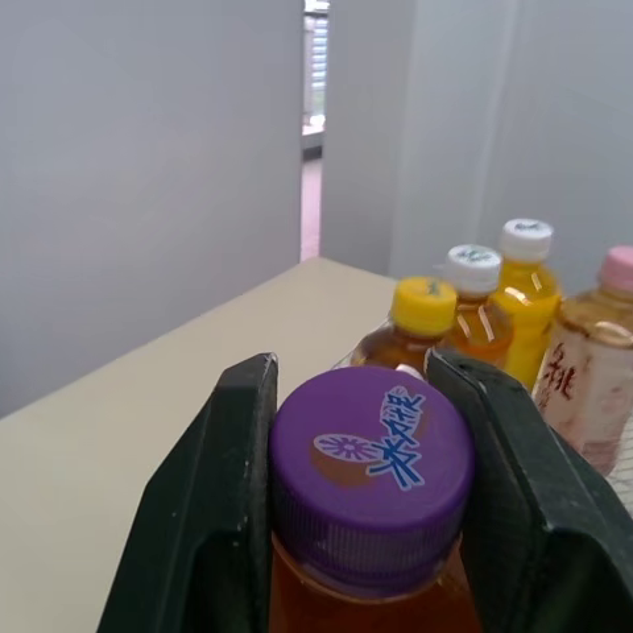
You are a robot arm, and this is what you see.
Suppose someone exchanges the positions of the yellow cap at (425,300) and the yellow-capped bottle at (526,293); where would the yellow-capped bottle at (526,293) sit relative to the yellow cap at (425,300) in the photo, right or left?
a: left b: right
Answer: a
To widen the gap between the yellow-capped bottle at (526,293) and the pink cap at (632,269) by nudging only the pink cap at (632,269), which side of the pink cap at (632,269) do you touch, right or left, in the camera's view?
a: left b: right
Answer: a
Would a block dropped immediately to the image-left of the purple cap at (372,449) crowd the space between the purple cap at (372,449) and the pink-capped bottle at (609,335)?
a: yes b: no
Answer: b
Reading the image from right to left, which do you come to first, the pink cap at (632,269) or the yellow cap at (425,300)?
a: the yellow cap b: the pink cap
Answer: b
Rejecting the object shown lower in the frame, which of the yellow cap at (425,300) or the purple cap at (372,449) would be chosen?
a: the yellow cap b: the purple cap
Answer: a
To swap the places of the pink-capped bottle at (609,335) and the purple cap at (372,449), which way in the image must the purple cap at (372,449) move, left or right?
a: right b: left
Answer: a
